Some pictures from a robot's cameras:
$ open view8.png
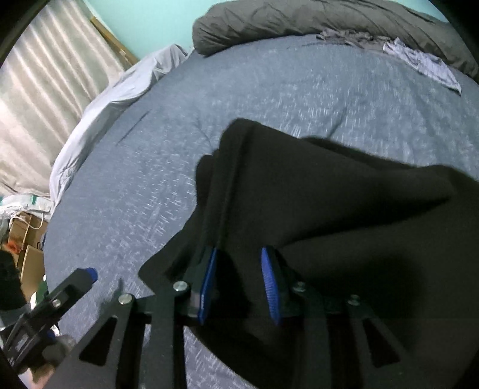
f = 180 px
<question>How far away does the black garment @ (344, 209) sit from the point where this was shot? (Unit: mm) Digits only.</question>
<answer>93</answer>
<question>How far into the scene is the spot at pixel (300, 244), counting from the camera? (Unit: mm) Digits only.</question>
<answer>104</answer>
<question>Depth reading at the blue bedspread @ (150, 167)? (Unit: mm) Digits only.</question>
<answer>276</answer>
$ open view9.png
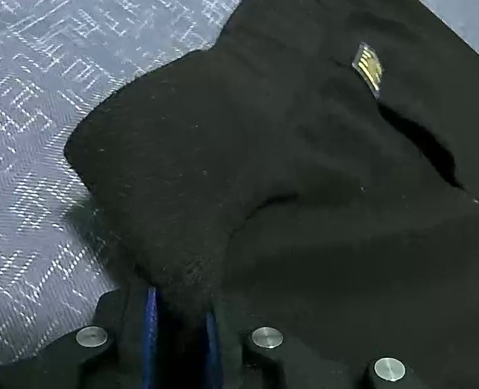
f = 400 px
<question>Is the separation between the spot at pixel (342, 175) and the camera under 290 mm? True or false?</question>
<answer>true</answer>
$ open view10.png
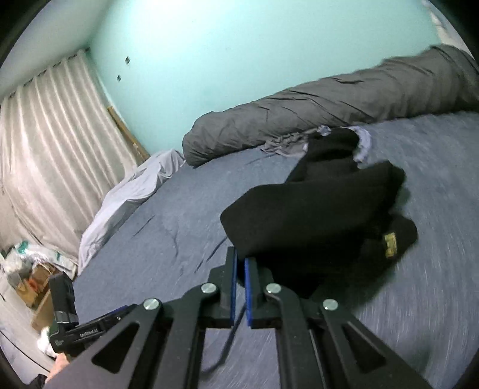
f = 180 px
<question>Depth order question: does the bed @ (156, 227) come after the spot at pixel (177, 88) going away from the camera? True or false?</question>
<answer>false</answer>
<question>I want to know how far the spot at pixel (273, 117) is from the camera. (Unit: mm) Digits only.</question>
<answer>705</answer>
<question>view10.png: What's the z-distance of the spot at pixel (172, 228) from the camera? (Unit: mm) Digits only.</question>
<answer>594</answer>
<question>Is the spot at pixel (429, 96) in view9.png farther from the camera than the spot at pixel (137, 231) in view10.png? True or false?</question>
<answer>false</answer>
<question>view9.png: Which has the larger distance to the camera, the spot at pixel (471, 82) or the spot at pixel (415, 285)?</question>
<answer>spot at pixel (471, 82)</answer>
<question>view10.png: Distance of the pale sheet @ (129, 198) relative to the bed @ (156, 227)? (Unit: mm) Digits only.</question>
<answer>521</answer>
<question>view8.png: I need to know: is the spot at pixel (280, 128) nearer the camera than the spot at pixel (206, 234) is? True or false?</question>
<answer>false</answer>
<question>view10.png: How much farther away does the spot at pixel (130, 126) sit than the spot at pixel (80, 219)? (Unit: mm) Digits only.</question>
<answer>407</answer>
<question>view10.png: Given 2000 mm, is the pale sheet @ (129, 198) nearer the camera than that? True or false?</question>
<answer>true</answer>
